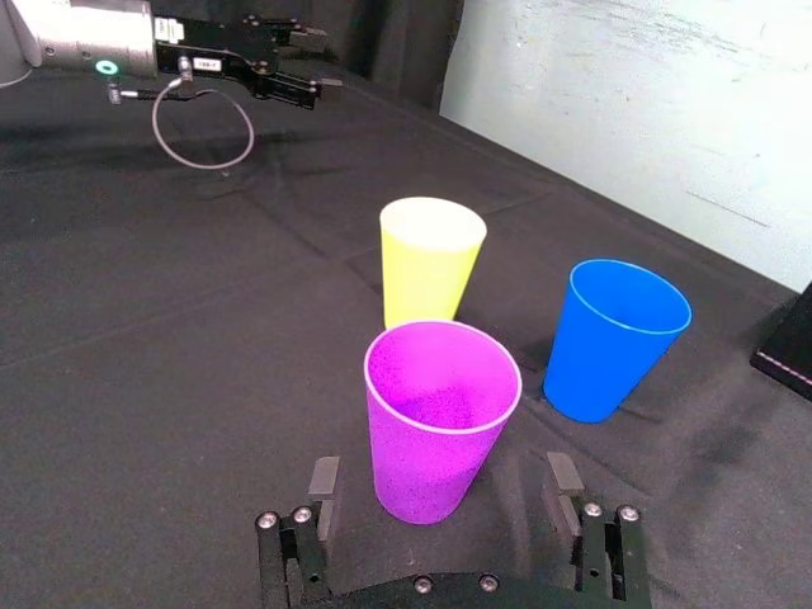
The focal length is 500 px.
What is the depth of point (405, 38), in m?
0.933
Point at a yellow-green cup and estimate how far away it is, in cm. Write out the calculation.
Location: (421, 288)
Edges: (382, 263), (474, 259)
Span in the image = √((474 − 382)² + (263 − 259)²) = 92 px
True span ≈ 5.5 cm
Depth = focal length × true span / span in the image = 500 × 5.5 / 92 = 29.9 cm
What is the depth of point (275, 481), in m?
0.244
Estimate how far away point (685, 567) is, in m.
0.234
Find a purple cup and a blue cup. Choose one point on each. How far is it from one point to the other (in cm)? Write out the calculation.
Purple cup: pixel (444, 383), depth ≈ 24.6 cm
Blue cup: pixel (615, 348), depth ≈ 24.9 cm
Gap across the image ≈ 8.8 cm
Depth gap = 24.9 − 24.6 = 0.3 cm
Total distance = √(gap across the image² + depth gap²) = √(8.8² + 0.3²) = 8.8 cm
